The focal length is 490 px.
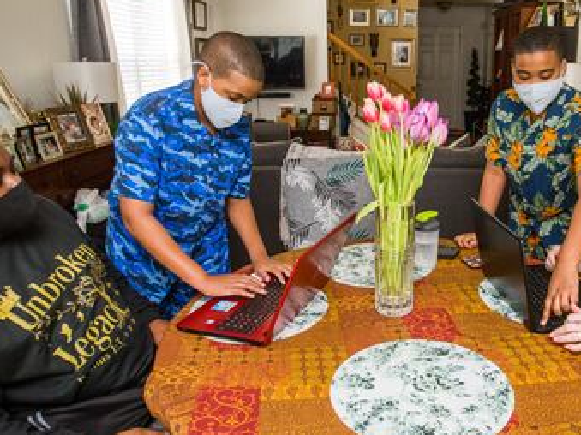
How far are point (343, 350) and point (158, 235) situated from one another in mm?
631

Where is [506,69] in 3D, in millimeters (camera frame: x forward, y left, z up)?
(6540, -3092, 2122)

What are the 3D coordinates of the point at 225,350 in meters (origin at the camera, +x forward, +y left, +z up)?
(1.09, 0.13, -0.27)

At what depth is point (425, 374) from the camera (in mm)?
928

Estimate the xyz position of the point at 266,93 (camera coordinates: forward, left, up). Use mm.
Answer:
(6507, 283, 1633)

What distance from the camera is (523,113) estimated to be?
5.22ft

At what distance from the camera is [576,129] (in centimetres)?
142

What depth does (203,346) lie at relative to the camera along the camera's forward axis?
1109 millimetres

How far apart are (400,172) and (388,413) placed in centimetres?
49

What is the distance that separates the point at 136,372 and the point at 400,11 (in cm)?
686

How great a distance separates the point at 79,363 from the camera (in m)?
1.16

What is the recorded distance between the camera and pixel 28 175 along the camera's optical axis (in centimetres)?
260

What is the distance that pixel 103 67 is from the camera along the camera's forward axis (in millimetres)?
3338

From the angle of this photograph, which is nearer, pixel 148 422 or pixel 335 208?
pixel 148 422

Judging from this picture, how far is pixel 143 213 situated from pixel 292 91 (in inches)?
212

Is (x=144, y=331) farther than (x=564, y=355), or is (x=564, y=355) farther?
(x=144, y=331)

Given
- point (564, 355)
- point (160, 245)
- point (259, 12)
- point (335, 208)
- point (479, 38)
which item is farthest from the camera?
point (479, 38)

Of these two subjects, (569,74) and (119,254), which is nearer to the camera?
(119,254)

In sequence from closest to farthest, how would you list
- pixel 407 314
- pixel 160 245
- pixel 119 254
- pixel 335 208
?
1. pixel 407 314
2. pixel 160 245
3. pixel 119 254
4. pixel 335 208

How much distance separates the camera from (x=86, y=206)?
2917mm

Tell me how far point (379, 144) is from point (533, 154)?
2.68 feet

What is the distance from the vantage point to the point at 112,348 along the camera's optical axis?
1.25 meters

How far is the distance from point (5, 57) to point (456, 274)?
118 inches
